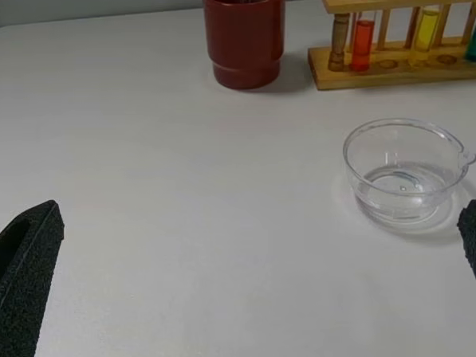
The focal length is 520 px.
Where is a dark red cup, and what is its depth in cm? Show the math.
Pixel: (243, 23)
Endpoints: (205, 28), (283, 33)
Span in pixels = sqrt((283 - 205)^2 + (33 - 28)^2) = 78 px
True span ≈ 7.4 cm
Distance = focal length * true span / span in pixels = 520 * 7.4 / 78 = 49.3 cm
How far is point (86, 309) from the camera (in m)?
0.347
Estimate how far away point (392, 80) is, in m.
0.497
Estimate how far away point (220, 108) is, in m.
0.493
